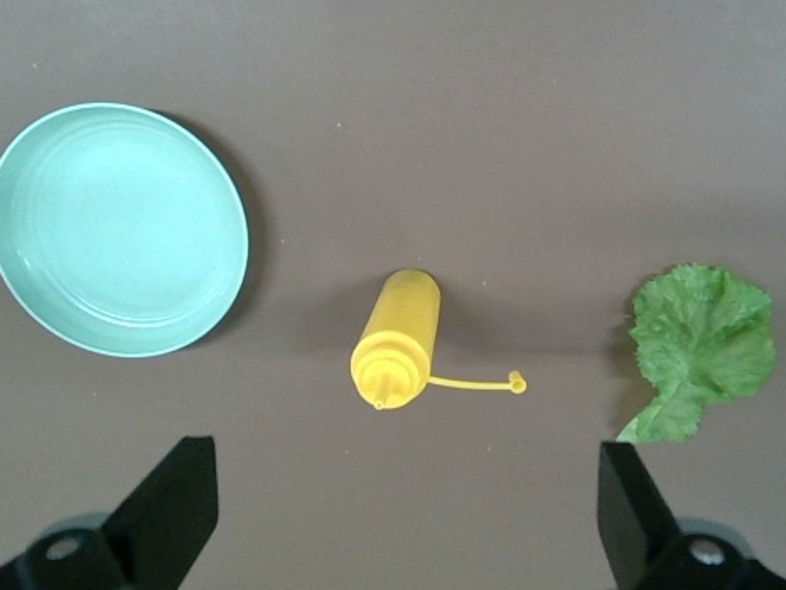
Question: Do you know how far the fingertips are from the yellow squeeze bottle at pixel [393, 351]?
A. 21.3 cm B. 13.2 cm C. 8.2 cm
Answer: A

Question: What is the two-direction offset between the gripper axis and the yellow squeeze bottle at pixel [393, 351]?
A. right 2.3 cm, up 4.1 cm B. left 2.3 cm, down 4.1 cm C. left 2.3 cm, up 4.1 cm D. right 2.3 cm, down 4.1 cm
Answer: B

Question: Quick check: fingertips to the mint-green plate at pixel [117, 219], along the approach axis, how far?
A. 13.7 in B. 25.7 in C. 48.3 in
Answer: A

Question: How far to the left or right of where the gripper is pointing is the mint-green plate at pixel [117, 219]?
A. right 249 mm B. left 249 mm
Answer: B

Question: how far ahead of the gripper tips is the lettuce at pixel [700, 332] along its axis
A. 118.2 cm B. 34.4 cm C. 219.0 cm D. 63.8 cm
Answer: B

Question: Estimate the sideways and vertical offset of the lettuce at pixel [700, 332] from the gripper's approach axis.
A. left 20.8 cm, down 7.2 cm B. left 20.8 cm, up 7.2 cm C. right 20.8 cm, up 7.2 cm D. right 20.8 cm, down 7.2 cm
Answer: D

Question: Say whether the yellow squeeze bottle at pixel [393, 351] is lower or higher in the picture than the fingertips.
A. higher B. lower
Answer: A

